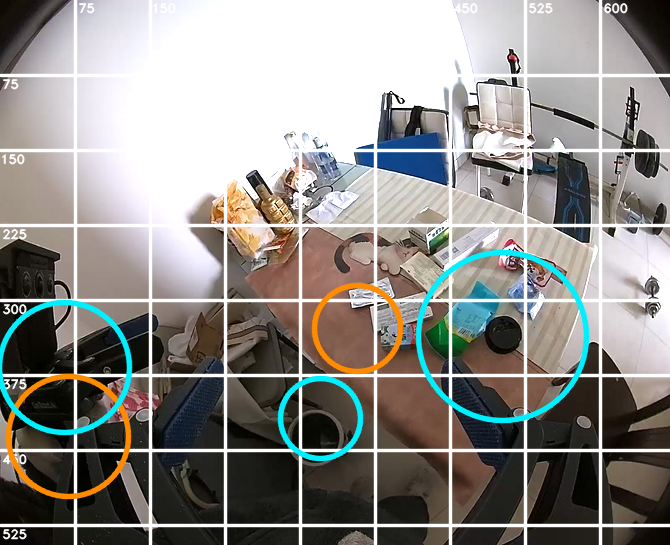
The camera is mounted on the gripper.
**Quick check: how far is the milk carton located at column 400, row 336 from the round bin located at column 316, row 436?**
82.0 cm

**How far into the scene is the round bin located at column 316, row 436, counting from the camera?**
106.5 cm

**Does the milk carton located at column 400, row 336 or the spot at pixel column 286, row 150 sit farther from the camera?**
The spot at pixel column 286, row 150

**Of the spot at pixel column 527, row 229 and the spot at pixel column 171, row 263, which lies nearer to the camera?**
The spot at pixel column 527, row 229

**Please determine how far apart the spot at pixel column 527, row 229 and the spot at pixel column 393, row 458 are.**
107.1 cm

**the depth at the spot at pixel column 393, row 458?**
97.5 cm

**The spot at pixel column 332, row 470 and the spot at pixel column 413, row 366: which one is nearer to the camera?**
The spot at pixel column 413, row 366

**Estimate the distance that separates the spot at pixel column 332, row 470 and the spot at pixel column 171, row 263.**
120.4 cm

